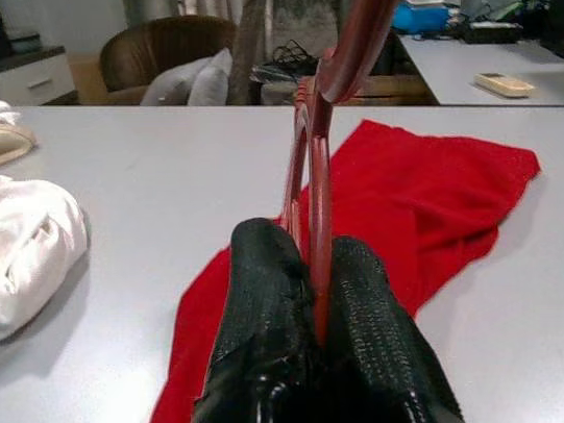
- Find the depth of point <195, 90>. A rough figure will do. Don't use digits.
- fifty-eight inches
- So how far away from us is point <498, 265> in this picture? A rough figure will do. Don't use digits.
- fourteen inches
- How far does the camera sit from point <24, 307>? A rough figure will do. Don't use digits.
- eleven inches
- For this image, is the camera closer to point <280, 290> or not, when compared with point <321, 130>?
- yes
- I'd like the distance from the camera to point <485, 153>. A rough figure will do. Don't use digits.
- nineteen inches
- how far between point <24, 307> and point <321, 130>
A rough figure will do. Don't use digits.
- eleven inches
